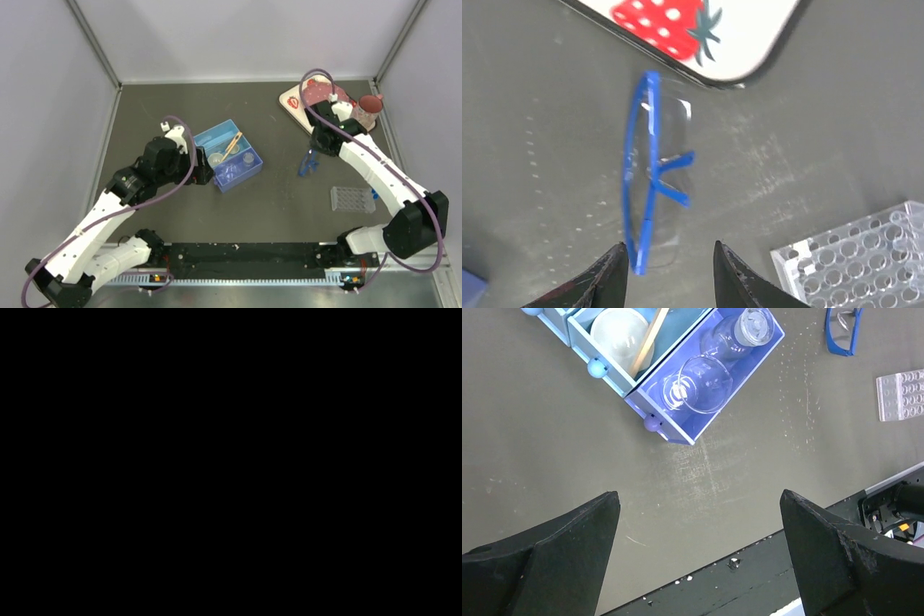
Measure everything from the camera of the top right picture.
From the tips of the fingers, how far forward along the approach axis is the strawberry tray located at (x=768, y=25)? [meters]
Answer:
Approx. 0.202 m.
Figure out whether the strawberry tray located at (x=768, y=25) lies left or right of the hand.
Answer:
My answer: right.
